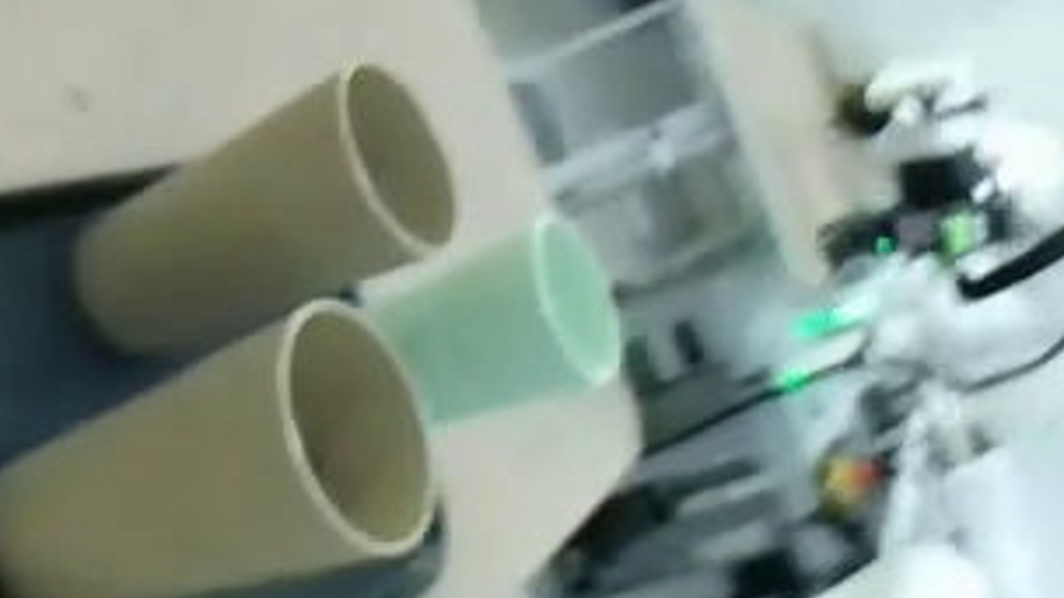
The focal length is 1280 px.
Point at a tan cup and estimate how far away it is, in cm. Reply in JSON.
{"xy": [267, 463], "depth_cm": 38.7}
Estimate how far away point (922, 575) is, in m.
0.880
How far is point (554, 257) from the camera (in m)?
0.641
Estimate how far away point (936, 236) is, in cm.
89.7
